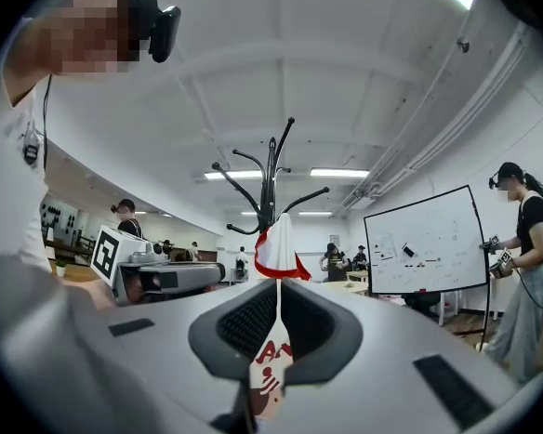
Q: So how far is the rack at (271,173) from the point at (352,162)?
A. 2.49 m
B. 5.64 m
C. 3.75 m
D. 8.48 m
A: C. 3.75 m
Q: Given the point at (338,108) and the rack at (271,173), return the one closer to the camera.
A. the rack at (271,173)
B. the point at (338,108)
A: A. the rack at (271,173)
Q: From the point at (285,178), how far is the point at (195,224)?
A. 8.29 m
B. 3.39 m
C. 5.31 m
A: B. 3.39 m
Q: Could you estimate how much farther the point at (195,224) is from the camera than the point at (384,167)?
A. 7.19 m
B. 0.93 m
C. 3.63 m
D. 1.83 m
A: D. 1.83 m
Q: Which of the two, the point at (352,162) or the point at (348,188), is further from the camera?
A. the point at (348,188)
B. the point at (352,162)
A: A. the point at (348,188)
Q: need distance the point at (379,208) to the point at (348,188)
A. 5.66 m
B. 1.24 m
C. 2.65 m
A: B. 1.24 m
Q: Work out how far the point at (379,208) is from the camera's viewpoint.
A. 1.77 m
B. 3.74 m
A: B. 3.74 m
